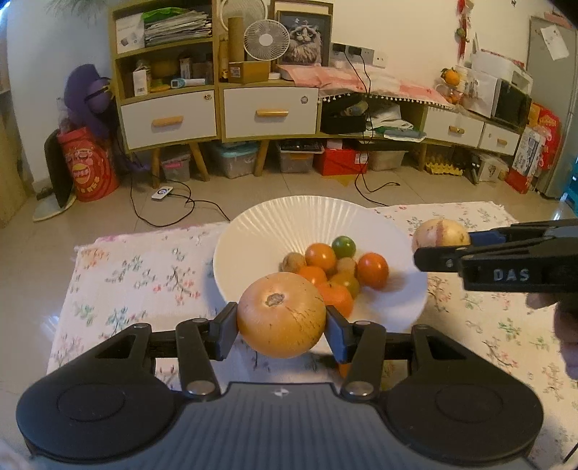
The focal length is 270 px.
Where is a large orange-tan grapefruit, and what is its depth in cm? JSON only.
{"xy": [282, 313], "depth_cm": 12.8}
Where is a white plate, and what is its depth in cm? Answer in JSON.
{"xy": [275, 224], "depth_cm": 30.6}
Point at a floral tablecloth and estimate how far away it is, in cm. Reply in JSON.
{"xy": [145, 268], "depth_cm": 28.2}
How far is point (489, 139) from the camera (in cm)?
112.7
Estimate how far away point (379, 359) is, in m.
0.07
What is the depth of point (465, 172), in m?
1.29
